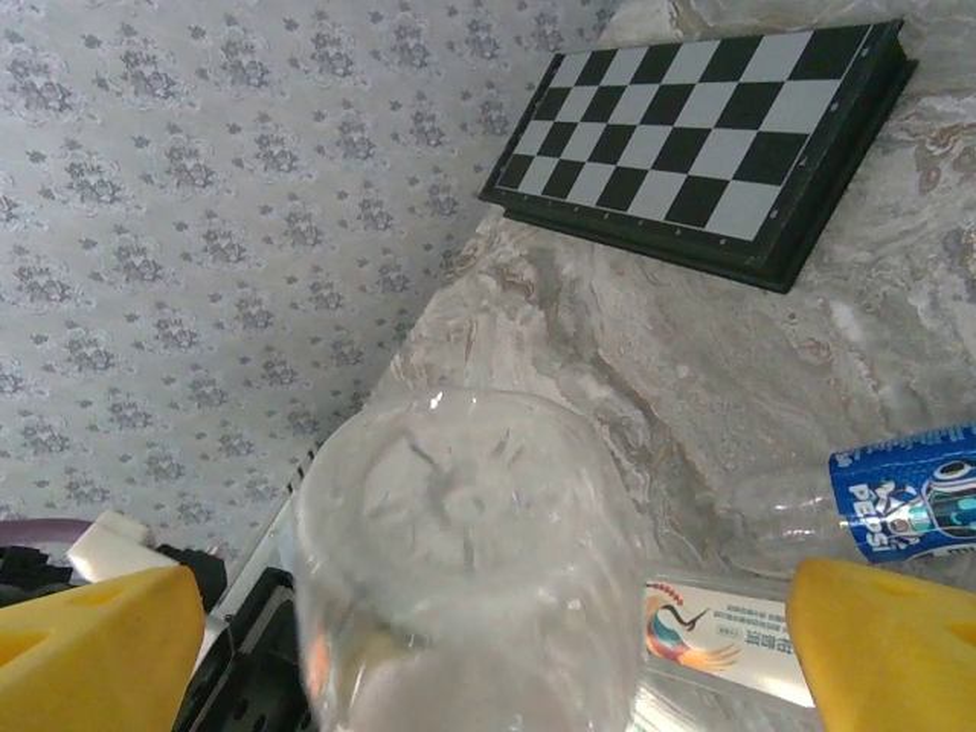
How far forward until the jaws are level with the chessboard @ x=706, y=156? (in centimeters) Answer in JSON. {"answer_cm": 40.4}
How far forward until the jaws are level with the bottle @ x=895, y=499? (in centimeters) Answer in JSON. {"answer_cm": 15.2}
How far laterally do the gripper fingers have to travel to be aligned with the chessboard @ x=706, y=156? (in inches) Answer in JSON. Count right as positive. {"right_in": 6.5}
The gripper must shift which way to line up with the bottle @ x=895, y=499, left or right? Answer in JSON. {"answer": "right"}
